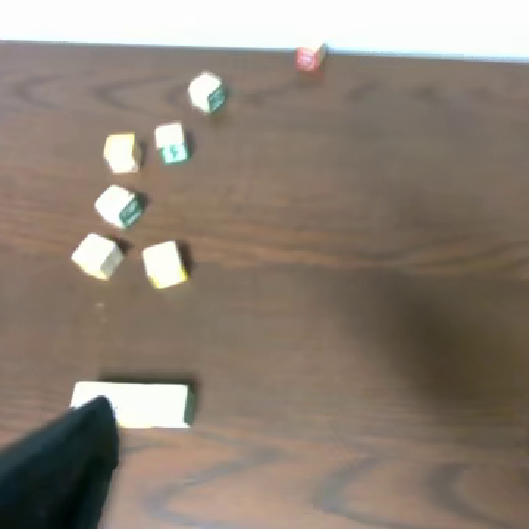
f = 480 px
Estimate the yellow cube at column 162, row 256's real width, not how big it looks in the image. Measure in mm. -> 35mm
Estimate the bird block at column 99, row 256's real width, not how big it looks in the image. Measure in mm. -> 39mm
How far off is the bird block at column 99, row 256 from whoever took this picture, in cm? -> 46.5cm
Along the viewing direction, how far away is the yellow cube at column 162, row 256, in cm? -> 46.4cm
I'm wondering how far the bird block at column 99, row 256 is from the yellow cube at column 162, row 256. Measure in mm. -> 62mm
